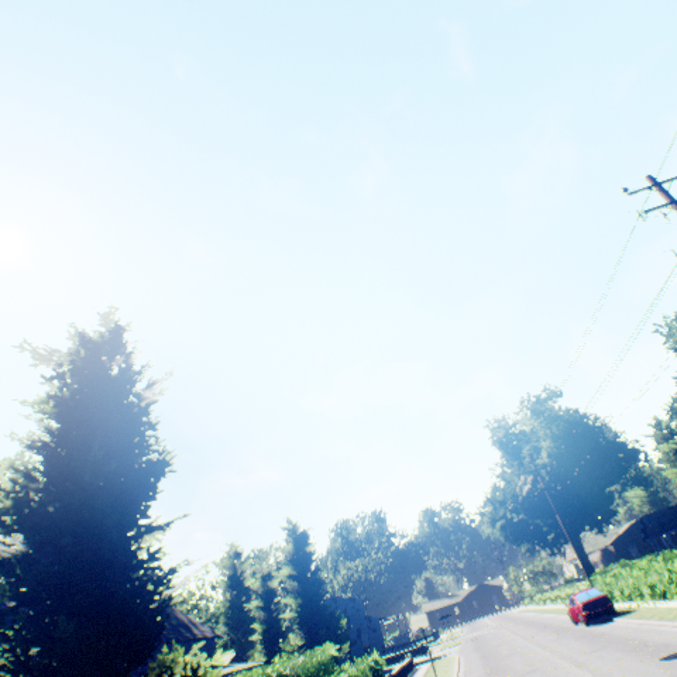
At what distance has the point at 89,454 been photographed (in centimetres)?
860

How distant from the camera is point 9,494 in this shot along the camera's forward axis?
8.38m

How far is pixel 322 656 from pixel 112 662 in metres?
16.5

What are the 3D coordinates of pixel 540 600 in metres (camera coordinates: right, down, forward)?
(28.61, 36.77, 61.85)

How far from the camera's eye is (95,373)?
10330 millimetres

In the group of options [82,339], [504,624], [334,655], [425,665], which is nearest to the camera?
[82,339]

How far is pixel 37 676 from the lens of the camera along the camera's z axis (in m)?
7.04

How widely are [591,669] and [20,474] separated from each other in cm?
1697

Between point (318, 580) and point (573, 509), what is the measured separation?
30.0 metres

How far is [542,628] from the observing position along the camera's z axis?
104ft

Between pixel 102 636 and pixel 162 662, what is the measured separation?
7.27 feet

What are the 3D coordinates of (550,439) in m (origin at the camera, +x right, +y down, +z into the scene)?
(25.91, 12.29, 53.28)

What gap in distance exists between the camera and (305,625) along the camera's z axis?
4667cm

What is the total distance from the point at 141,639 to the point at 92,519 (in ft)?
7.19

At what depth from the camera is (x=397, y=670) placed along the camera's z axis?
84.7 ft

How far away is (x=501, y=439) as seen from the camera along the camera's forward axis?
6026 cm

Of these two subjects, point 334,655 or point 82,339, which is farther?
point 334,655

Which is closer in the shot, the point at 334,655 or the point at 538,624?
the point at 334,655

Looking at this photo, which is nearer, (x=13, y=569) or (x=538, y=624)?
(x=13, y=569)

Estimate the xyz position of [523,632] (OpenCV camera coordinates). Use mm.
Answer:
(13916, 21914, 32890)

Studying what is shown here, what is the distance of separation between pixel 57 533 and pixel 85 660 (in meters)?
2.37

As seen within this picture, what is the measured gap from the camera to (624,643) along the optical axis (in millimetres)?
16358

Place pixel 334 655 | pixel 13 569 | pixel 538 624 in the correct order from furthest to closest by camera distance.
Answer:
pixel 538 624
pixel 334 655
pixel 13 569
